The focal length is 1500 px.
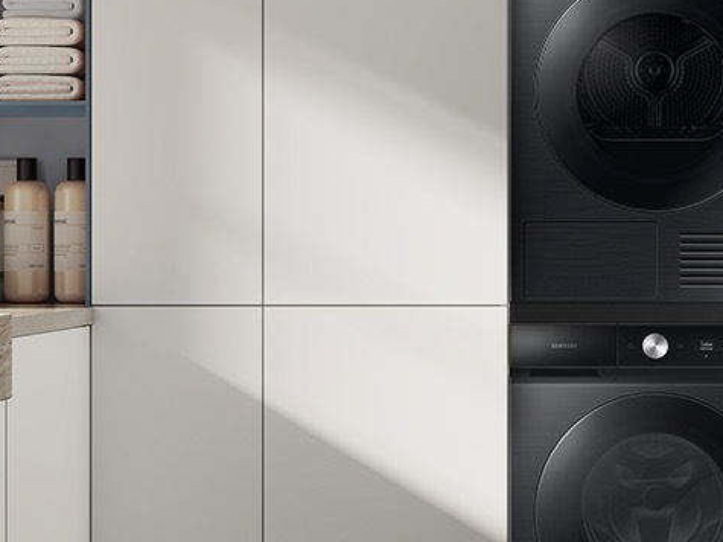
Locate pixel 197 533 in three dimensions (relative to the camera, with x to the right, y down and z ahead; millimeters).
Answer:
(-327, 535, 3160)

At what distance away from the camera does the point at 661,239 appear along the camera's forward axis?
3.01 m

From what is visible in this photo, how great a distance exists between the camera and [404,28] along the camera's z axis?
308cm

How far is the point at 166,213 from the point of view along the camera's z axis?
3169mm

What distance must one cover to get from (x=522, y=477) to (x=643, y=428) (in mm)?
264

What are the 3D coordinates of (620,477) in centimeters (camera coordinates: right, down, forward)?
(52, 42, 301)

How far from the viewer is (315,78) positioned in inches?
122

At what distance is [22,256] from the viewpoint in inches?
130

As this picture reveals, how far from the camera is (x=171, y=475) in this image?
3168 millimetres

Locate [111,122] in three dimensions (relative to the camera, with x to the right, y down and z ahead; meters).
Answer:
(-0.50, -0.30, 3.18)

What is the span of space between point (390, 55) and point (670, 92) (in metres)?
0.58

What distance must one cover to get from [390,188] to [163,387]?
0.62 m

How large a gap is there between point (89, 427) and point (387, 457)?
0.61 m

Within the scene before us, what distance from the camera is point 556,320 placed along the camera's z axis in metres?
3.06

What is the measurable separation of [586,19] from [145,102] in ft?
3.01

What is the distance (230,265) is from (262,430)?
1.12ft

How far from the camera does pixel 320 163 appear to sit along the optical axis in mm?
3105

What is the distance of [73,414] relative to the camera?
122 inches
